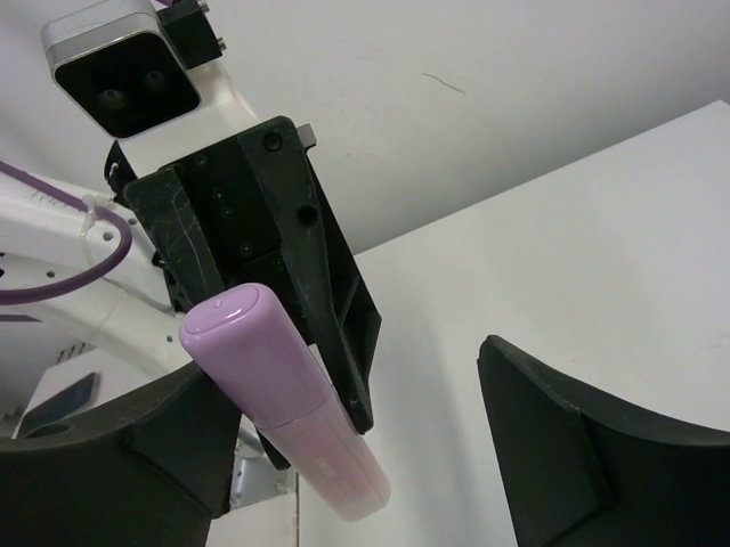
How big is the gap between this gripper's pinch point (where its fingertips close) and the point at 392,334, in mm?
466

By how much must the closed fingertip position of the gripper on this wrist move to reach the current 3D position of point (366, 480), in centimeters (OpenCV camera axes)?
(0.1, 4.7, 0.5)

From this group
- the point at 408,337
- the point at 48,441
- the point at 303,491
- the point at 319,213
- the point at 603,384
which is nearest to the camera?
the point at 48,441

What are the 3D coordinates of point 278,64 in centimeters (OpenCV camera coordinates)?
(-13.1, -30.4, 63.7)

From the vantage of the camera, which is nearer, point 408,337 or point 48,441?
point 48,441

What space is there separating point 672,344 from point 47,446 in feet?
1.708

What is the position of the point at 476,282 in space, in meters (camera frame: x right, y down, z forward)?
(0.143, 0.007, 0.609)

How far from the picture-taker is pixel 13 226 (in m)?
0.306

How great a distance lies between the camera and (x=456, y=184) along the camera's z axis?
2.626 feet

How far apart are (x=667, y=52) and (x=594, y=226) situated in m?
0.334

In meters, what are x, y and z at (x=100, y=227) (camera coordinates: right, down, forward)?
(-0.191, -0.035, 0.314)

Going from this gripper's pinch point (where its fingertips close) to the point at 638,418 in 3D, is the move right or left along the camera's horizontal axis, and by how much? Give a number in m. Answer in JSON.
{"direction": "right", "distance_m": 0.049}

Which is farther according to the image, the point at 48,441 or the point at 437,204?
the point at 437,204

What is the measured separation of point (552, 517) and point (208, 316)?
0.085 m

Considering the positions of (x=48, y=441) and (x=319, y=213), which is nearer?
(x=48, y=441)

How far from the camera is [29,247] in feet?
1.045

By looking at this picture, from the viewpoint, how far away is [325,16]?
60.3cm

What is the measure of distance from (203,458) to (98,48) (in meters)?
0.142

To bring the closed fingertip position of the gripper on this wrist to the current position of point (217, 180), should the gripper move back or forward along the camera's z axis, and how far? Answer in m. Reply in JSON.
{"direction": "forward", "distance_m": 0.039}

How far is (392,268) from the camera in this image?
0.698 metres

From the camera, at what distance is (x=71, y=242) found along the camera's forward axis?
12.32 inches

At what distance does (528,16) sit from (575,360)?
18.98 inches

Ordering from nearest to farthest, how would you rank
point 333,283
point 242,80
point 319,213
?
point 319,213 → point 333,283 → point 242,80

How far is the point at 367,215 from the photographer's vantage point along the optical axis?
82.7 centimetres

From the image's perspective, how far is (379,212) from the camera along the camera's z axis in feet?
2.703

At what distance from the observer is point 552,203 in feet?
2.123

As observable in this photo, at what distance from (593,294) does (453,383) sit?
0.636 ft
